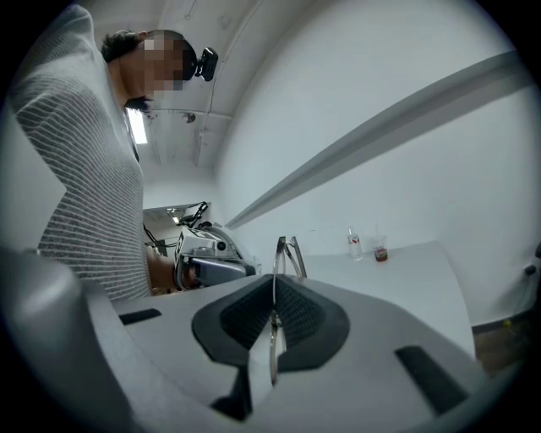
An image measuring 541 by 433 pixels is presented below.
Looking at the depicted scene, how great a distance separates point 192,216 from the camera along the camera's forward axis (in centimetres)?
42.2

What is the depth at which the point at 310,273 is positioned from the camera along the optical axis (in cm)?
74.8

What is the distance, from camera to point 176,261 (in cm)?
19.0

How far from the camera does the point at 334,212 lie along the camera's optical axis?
3.028 feet

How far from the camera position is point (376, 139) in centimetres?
58.9

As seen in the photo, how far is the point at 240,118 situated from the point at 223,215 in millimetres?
2163

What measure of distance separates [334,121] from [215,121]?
224.3cm

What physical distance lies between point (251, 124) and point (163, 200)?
2.734 m

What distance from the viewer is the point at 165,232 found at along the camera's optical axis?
3782 millimetres

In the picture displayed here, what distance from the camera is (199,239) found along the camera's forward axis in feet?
0.695

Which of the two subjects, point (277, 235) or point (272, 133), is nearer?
point (272, 133)

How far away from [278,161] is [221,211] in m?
2.458

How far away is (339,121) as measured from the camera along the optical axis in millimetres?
621

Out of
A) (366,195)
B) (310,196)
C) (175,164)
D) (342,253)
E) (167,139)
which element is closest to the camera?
(366,195)

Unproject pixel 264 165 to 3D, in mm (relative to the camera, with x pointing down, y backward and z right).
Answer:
(-525, -1327, -122)

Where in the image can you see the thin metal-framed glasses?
(286, 253)

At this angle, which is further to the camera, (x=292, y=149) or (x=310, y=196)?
(x=310, y=196)

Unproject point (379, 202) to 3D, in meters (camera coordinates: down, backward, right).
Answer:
(-0.068, -0.656, 0.641)
